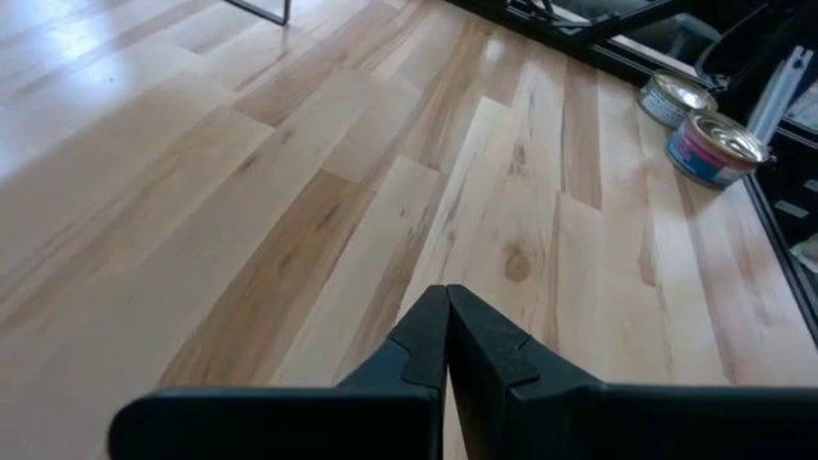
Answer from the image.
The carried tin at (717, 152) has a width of 8.0 centimetres.
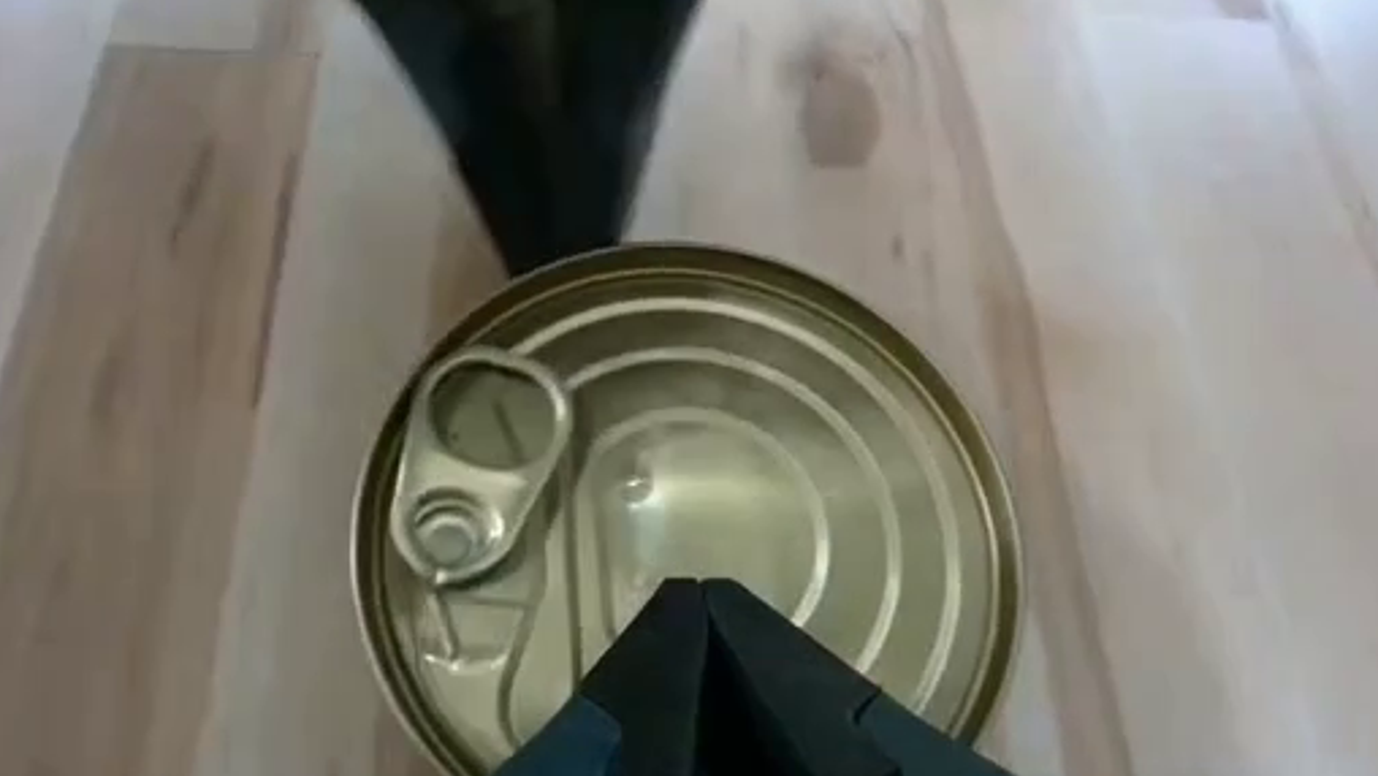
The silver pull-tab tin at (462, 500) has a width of 1.9 centimetres.
